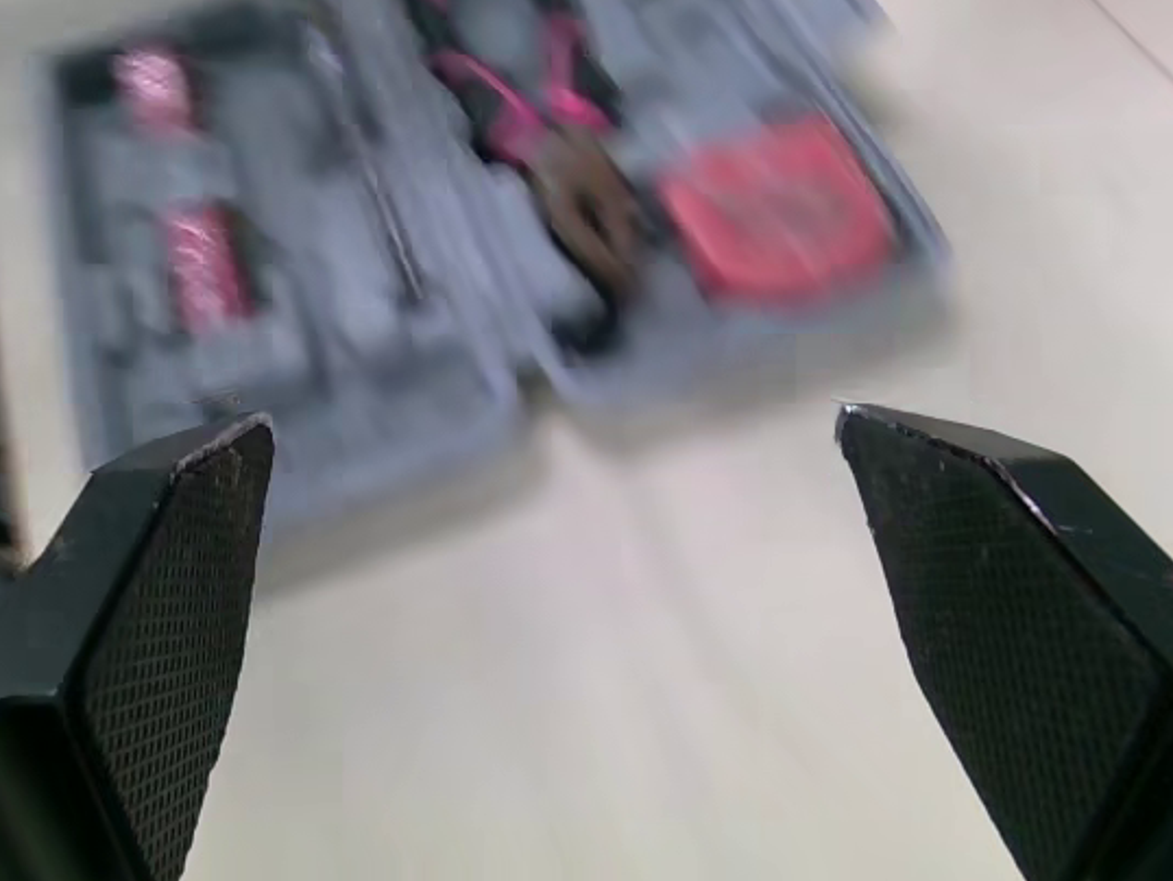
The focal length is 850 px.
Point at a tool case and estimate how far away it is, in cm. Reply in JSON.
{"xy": [387, 395], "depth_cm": 23.9}
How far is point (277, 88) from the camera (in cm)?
30.1
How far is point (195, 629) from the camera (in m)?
0.074
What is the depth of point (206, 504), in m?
0.079
